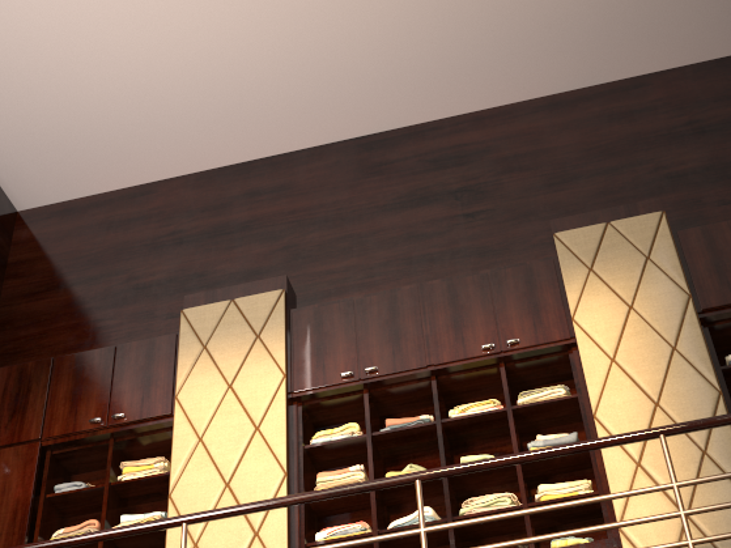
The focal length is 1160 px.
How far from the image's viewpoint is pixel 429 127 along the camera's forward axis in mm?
7499

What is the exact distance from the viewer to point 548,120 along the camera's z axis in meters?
7.27

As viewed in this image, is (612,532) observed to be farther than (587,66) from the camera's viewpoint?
No

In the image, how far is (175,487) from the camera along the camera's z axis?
5.74m

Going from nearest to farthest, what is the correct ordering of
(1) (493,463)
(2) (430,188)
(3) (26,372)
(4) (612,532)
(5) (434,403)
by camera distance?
(1) (493,463) → (4) (612,532) → (5) (434,403) → (3) (26,372) → (2) (430,188)

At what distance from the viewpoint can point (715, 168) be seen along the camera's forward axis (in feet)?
21.9

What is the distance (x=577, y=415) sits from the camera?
5.79 metres

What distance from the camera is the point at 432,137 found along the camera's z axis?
24.4 ft

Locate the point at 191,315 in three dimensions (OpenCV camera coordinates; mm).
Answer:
(-957, 230, 6437)

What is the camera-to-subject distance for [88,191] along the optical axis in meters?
7.85

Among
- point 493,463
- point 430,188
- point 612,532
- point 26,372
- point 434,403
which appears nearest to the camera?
point 493,463

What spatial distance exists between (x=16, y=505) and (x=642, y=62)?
451 cm

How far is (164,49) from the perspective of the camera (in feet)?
23.0

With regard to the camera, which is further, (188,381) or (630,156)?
(630,156)

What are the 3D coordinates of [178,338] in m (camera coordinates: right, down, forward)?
(-1.03, 0.35, 6.44)

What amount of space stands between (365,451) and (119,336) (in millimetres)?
1888

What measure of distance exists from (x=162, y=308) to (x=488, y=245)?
200 cm

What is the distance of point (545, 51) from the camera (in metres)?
7.15

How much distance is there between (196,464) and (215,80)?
2.56 metres

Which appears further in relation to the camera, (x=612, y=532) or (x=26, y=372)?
(x=26, y=372)

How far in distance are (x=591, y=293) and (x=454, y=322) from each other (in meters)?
0.73

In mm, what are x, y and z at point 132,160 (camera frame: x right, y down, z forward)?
(-1524, -747, 7662)

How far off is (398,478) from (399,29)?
328cm
